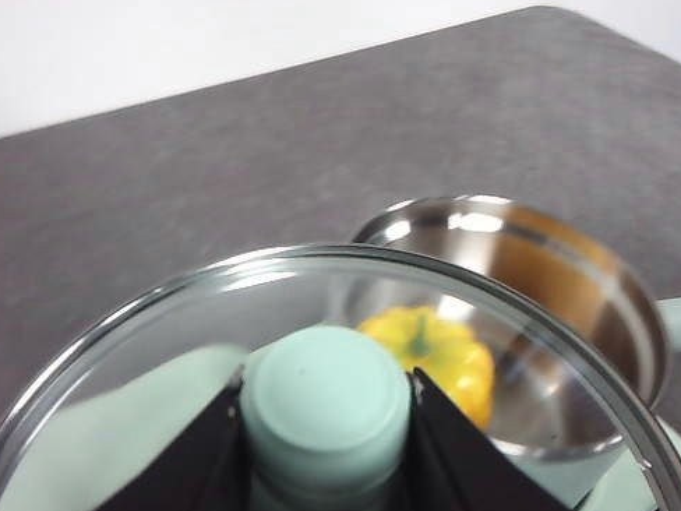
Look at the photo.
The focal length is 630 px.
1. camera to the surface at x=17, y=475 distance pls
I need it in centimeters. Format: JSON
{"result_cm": 15.1}
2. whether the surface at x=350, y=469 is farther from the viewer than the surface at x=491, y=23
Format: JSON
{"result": false}
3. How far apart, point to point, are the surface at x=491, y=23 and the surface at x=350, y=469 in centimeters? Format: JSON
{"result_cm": 90.3}
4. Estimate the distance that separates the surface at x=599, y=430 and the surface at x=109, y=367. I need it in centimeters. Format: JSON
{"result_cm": 12.7}
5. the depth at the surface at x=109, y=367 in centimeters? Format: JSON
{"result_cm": 16.9}
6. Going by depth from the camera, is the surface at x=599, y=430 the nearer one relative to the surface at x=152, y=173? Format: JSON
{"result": true}
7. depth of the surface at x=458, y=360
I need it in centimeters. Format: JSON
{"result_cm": 18.3}
